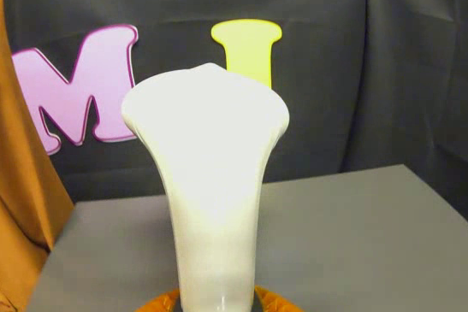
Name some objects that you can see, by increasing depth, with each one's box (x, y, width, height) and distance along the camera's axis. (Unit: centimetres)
1. purple letter M: [13, 25, 125, 130], 55.5 cm
2. yellow letter: [211, 19, 70, 68], 57.1 cm

